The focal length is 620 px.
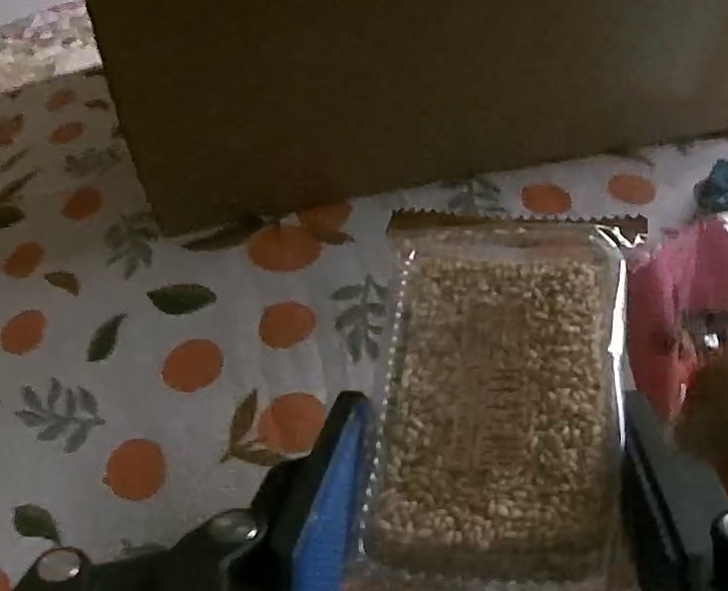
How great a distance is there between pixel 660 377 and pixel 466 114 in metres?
0.13

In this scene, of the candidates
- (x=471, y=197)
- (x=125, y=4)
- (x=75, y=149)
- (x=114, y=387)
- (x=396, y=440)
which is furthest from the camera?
(x=75, y=149)

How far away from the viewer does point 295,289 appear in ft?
0.71

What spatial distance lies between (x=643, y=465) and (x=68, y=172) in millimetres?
281

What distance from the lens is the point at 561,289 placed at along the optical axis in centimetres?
12.3

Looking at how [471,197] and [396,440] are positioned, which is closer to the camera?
[396,440]

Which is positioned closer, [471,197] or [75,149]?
[471,197]

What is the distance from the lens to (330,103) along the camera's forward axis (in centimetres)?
20.6

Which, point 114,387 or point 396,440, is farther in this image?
point 114,387

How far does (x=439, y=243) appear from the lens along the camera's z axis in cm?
13.6

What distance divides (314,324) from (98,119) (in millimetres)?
193

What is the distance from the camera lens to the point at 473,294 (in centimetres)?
12.6

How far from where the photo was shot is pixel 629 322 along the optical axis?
5.63 inches

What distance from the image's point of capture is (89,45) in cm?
92.4

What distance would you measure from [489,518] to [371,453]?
2.4 centimetres

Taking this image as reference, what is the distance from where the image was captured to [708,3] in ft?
0.65

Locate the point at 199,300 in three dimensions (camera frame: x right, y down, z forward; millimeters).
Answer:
(-59, 2, 216)

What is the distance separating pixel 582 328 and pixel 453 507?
44 millimetres

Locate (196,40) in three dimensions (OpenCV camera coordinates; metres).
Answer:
(-0.055, -0.077, 0.177)

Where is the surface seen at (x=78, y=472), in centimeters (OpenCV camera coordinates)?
(-9.2, 5.5, 17.4)

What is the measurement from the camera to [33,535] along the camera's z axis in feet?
0.53

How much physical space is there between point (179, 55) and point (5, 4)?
2076mm

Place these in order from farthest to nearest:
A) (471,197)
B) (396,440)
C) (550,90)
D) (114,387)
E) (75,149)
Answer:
(75,149) → (471,197) → (550,90) → (114,387) → (396,440)
